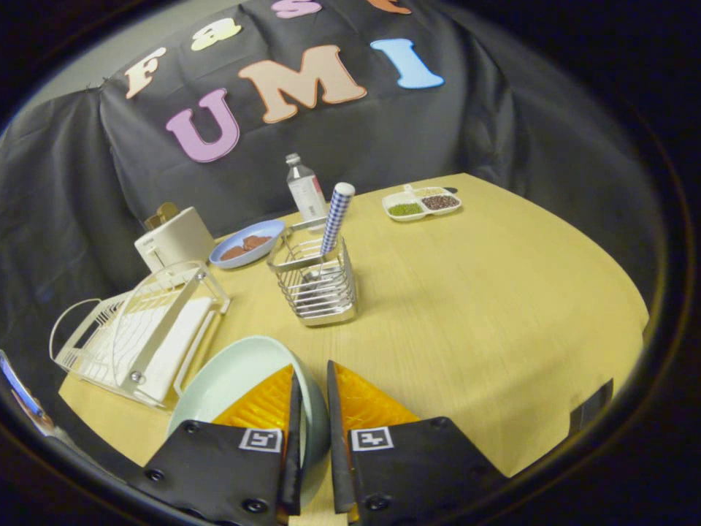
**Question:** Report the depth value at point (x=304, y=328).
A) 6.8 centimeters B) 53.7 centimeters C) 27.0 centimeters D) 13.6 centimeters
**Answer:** C

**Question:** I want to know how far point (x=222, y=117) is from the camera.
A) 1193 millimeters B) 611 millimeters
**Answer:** B

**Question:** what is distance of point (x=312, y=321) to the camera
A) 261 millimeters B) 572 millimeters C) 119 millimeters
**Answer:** A

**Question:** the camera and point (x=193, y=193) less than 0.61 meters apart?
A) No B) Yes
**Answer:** A

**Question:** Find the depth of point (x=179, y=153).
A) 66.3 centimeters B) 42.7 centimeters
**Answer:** A

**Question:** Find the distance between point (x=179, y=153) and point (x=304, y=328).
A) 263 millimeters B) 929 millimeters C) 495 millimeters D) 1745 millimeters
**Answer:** B

